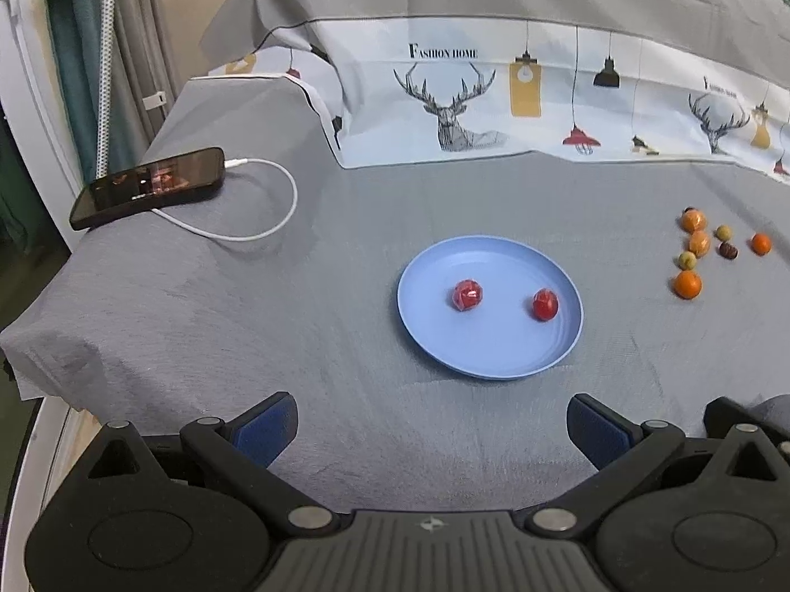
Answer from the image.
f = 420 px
Moving the black phone over to the blue plate located at column 495, row 340 requires a horizontal shift in the frame to the right.
The black phone is the target; the vertical direction the blue plate located at column 495, row 340 needs to travel in the image is up.
